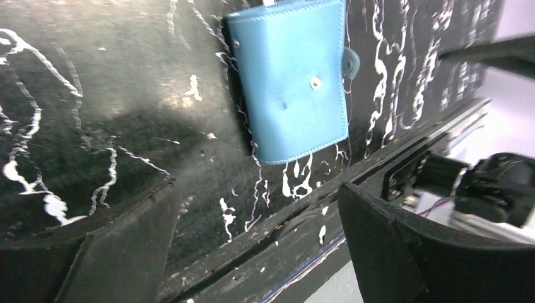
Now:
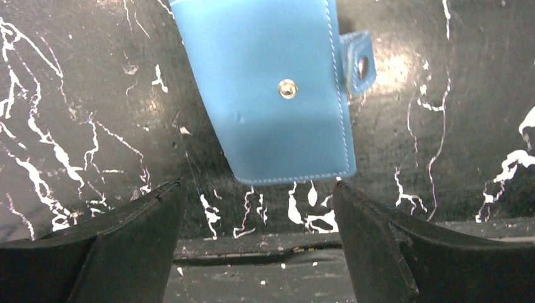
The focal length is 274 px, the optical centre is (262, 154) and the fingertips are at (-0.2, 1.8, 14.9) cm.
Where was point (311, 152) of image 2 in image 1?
[325, 124]
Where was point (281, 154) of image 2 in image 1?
[308, 130]
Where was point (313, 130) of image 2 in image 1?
[327, 108]
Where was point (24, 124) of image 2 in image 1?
out of view
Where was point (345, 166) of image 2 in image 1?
[341, 133]
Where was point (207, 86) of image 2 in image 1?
[264, 85]
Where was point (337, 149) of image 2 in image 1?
[338, 122]
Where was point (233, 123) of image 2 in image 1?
[280, 112]
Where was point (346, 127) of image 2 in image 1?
[344, 105]
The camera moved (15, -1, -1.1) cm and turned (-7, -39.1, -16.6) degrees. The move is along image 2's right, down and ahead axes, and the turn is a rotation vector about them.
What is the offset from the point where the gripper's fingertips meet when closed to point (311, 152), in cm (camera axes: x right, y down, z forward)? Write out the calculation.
Match in image 1: (325, 124)
Lens distortion: small
With the camera's turn undone = (325, 124) rotated by (7, 39.1, 16.6) degrees = (635, 131)
Parallax in x = 635 - 311 = 324 px
Pixels from centre = 635 - 262 = 373 px
Depth = (focal length * move right - pixels from centre * move ahead) / parallax = (274 * 15 - 373 * (-1.1)) / 324 = (4110 - (-410.3)) / 324 = 4520.3 / 324 = 14.0 cm
Right of the camera = (x - centre x) * depth / focal length = (311 - 262) * 14.0 / 274 = 2.5 cm
Down from the camera = (y - centre y) * depth / focal length = (152 - 154) * 14.0 / 274 = -0.1 cm
Offset = (right, down, depth) - fingertips = (2.5, -0.1, 14.0) - (-0.2, 1.8, 14.9) = (2.7, -1.9, -0.9) cm
Would the fingertips close on that exact spot? no
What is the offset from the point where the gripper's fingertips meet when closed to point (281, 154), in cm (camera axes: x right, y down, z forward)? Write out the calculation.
Match in image 1: (308, 130)
Lens distortion: small
With the camera's turn undone = (308, 130) rotated by (7, 39.1, 16.6) degrees = (590, 133)
Parallax in x = 590 - 281 = 309 px
Pixels from centre = 590 - 262 = 328 px
Depth = (focal length * move right - pixels from centre * move ahead) / parallax = (274 * 15 - 328 * (-1.1)) / 309 = (4110 - (-360.8)) / 309 = 4470.8 / 309 = 14.5 cm
Right of the camera = (x - centre x) * depth / focal length = (281 - 262) * 14.5 / 274 = 1.0 cm
Down from the camera = (y - centre y) * depth / focal length = (154 - 154) * 14.5 / 274 = 0.0 cm
Offset = (right, down, depth) - fingertips = (1.0, 0.0, 14.5) - (-0.2, 1.8, 14.9) = (1.2, -1.8, -0.4) cm
Would the fingertips close on that exact spot? maybe
